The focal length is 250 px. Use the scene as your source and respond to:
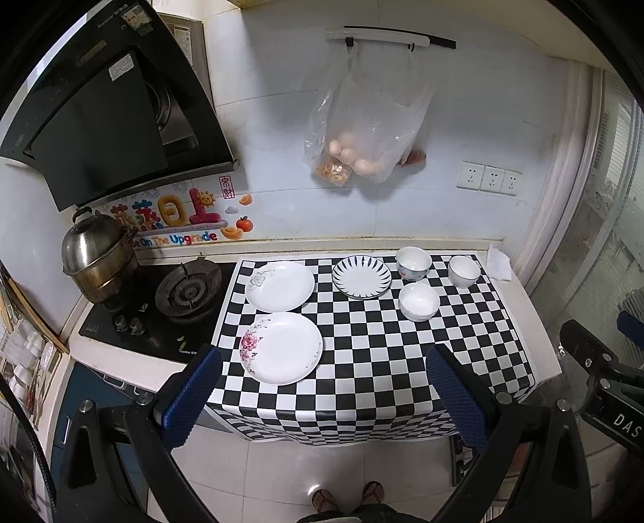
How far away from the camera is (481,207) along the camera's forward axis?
60.5cm

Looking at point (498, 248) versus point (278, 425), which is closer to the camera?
point (278, 425)

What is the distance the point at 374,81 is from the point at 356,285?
50.7 centimetres

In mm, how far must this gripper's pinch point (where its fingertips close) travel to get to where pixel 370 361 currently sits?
419

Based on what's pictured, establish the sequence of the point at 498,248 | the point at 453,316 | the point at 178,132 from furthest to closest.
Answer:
1. the point at 498,248
2. the point at 453,316
3. the point at 178,132

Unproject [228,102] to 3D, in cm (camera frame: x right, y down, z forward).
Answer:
(-23.3, -39.9, 44.7)

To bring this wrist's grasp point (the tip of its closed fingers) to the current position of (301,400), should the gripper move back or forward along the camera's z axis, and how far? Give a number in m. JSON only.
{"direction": "forward", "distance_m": 0.319}

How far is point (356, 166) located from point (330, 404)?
1.653 ft

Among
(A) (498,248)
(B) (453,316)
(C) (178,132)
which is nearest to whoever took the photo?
(C) (178,132)

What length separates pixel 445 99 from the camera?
0.41 m

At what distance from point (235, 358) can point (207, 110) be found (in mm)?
533

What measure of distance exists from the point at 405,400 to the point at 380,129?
557 millimetres

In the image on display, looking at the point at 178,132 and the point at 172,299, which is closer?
the point at 178,132

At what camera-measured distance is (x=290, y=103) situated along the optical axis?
45.8cm

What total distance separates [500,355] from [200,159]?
2.790 ft

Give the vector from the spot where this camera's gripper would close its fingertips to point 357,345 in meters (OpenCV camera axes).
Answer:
(0.067, 0.130, 0.407)

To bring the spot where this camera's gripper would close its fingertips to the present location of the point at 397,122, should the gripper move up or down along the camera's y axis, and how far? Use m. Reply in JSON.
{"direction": "up", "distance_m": 0.341}

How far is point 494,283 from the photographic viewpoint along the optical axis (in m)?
0.64

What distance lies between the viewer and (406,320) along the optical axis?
576mm

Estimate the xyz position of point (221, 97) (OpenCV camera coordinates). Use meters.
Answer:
(-0.251, -0.412, 0.436)

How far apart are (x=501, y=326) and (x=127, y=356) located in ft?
3.39

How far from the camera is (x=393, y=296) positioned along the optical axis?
2.069ft

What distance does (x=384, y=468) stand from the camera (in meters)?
0.85

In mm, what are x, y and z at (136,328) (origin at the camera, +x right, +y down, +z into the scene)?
(-554, 161, 548)

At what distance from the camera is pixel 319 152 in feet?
1.71

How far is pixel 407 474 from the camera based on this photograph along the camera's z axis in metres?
0.81
